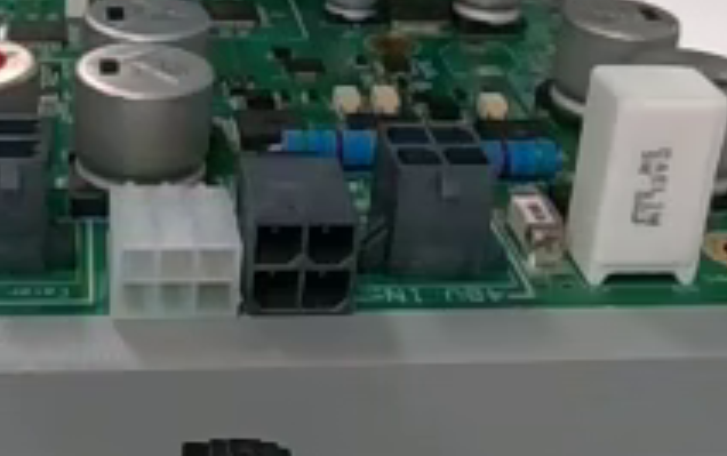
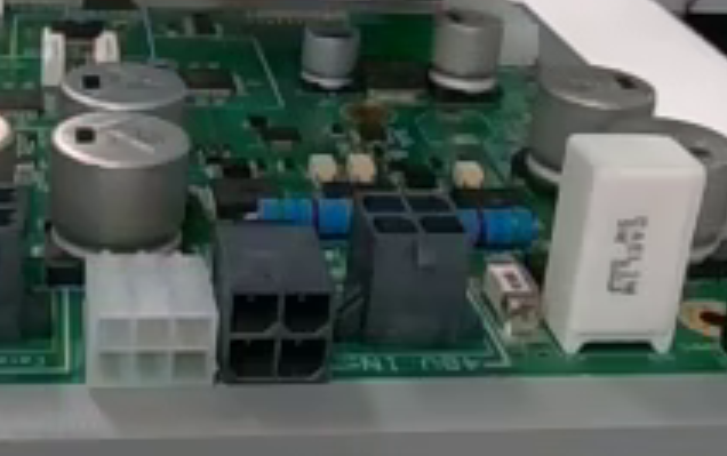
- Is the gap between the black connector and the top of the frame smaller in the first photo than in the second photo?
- Yes
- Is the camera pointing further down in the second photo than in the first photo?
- No
